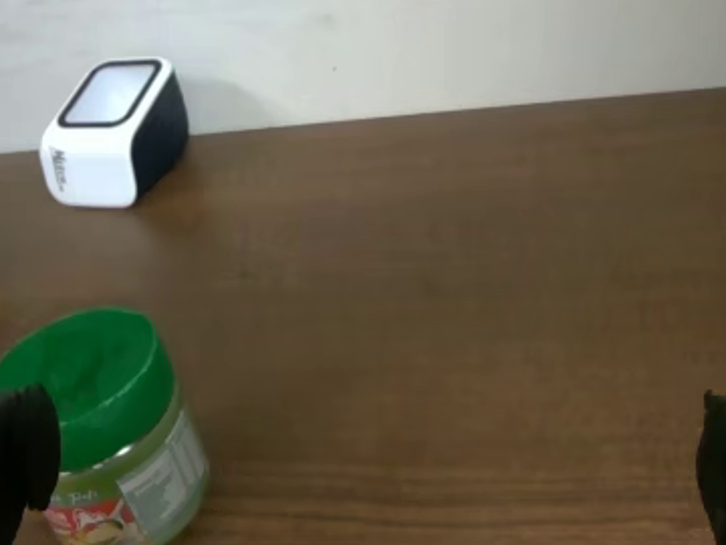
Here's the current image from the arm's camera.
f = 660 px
[request] Relative to my gripper, is the jar @ <134, 463> on the left or the right? Reply in plain English.
[reply] Confirmed: left.
[request] Based on the wrist camera, what up or down move of the end effector aligns it with the jar @ <134, 463>? Reply in plain English.
[reply] Approximately 12.1 centimetres down.
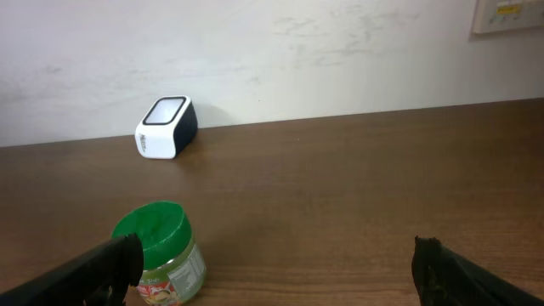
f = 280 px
[request] Relative to my gripper, is the jar on the left or the right? Reply in plain English.
[reply] Confirmed: left.
[request] Based on the wrist camera, what up or down move of the end effector aligns it with the jar? Reply in plain English.
[reply] Approximately 12.2 centimetres down.
